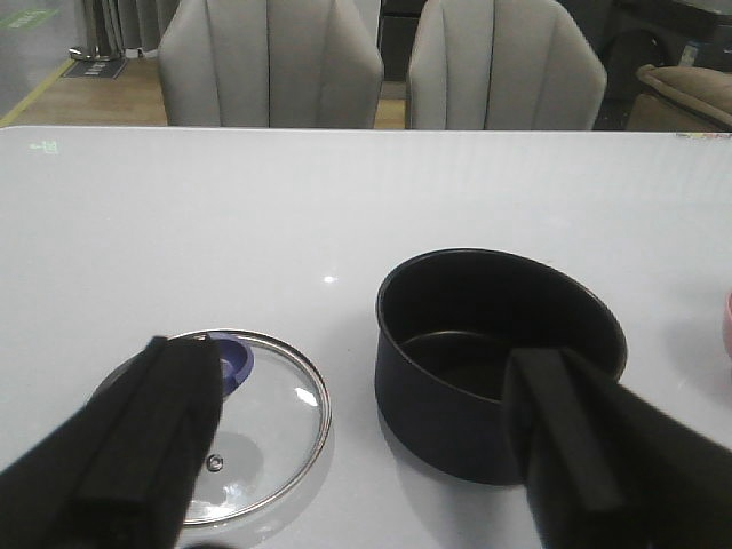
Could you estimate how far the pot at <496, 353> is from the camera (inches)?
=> 18.9 inches.
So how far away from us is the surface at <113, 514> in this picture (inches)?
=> 2.7 inches.
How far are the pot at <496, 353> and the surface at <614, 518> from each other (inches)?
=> 16.3 inches.
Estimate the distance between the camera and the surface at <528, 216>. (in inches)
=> 27.7 inches.
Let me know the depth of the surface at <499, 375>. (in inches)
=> 18.1 inches.
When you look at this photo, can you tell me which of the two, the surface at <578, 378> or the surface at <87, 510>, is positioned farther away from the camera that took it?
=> The surface at <578, 378>.
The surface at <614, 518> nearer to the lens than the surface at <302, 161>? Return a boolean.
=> True
